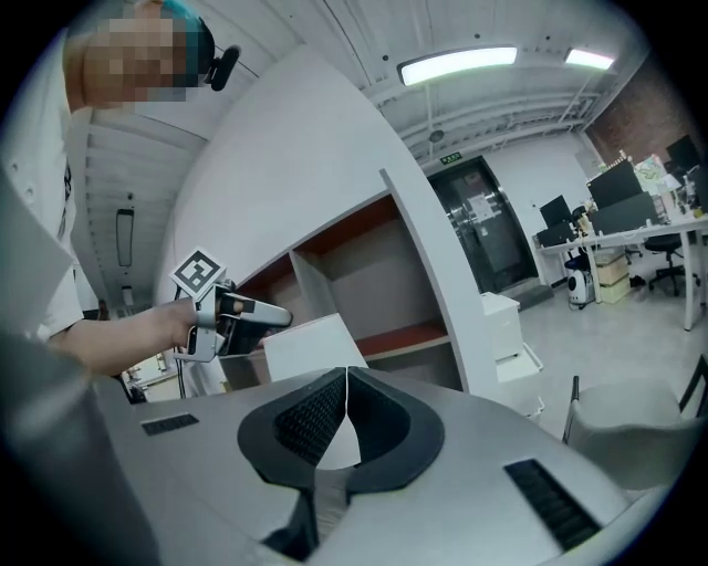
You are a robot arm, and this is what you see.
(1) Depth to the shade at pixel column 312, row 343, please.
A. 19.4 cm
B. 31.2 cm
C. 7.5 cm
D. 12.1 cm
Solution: A. 19.4 cm
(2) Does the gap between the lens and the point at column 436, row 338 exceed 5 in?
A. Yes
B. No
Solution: A. Yes
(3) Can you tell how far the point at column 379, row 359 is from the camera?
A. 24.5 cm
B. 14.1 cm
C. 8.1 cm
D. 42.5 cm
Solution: D. 42.5 cm
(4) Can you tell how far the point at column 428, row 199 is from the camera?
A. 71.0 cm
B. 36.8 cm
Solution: B. 36.8 cm
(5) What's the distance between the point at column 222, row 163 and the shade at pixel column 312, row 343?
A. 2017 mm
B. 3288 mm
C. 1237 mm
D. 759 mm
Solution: C. 1237 mm
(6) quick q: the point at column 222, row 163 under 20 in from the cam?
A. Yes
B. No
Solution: B. No
